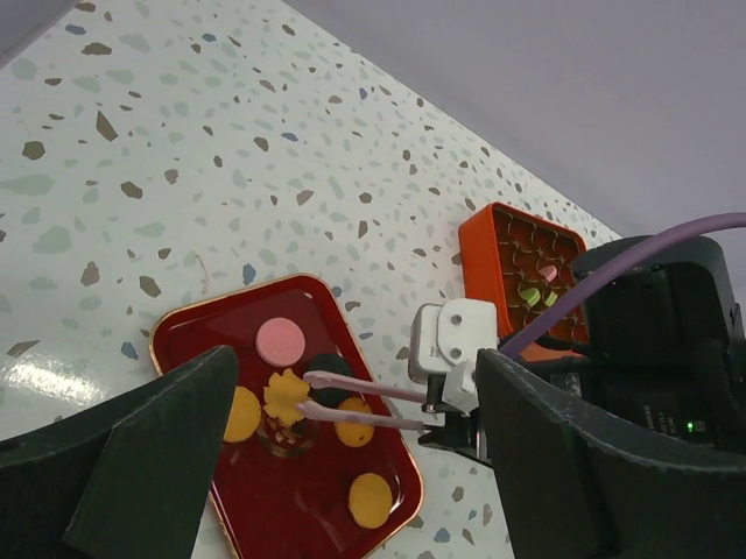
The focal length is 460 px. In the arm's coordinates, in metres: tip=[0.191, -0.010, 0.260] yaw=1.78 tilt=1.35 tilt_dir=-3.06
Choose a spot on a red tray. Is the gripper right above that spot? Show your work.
Red tray: pixel (281, 489)
Spot straight below the gripper: (204, 449)
Offset right in the picture ≈ 0.064 m
Offset up in the picture ≈ -0.027 m
Picture right, in the arm's axes = (cos(yaw), sin(yaw)) = (cos(1.78), sin(1.78)) = (-0.208, 0.978)
Picture up, in the arm's axes = (-sin(yaw), cos(yaw)) = (-0.978, -0.208)
Move = offset right · picture right + offset up · picture up = 0.064 · (-0.208, 0.978) + (-0.027) · (-0.978, -0.208) = (0.013, 0.068) m
New position = tip + move = (0.191, -0.010) + (0.013, 0.068) = (0.204, 0.058) m
Distance to move = √(0.013² + 0.068²) = 0.069 m
Lined up (within 0.02 m)? 0.069 ≥ 0.02, so no
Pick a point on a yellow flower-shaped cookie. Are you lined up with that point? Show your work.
Yellow flower-shaped cookie: pixel (286, 390)
Spot straight below the gripper: (204, 449)
Offset right in the picture ≈ 0.055 m
Offset up in the picture ≈ 0.049 m
Picture right, in the arm's axes = (cos(yaw), sin(yaw)) = (cos(1.78), sin(1.78)) = (-0.208, 0.978)
Picture up, in the arm's axes = (-sin(yaw), cos(yaw)) = (-0.978, -0.208)
Move = offset right · picture right + offset up · picture up = 0.055 · (-0.208, 0.978) + 0.049 · (-0.978, -0.208) = (-0.059, 0.044) m
New position = tip + move = (0.191, -0.010) + (-0.059, 0.044) = (0.132, 0.034) m
Distance to move = √((-0.059)² + 0.044²) = 0.074 m
Lined up (within 0.02 m)? 0.074 ≥ 0.02, so no
